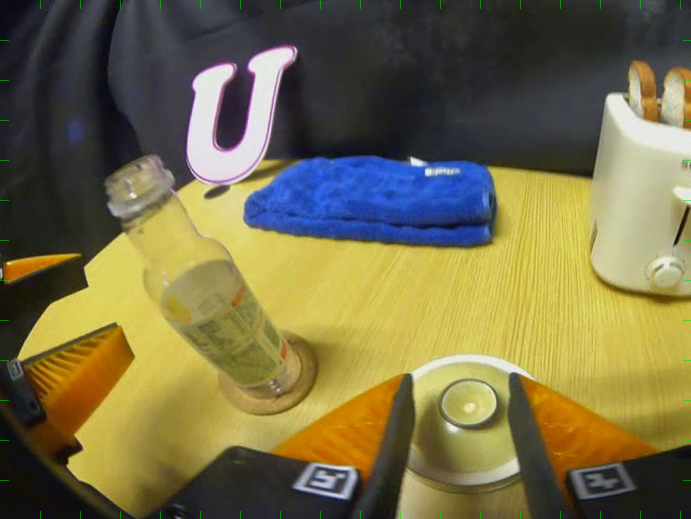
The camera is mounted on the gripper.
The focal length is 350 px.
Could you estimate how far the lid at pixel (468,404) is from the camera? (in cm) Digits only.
13.5
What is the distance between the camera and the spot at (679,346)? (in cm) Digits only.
17.1
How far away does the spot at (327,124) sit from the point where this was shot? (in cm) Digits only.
61.1
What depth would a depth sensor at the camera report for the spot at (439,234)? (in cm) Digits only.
36.6
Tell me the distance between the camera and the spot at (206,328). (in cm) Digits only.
19.3
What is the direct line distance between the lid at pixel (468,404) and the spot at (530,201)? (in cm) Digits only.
37.0
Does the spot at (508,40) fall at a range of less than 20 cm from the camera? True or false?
False
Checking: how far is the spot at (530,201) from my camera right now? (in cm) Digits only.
40.5
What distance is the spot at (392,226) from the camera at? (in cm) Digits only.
39.6
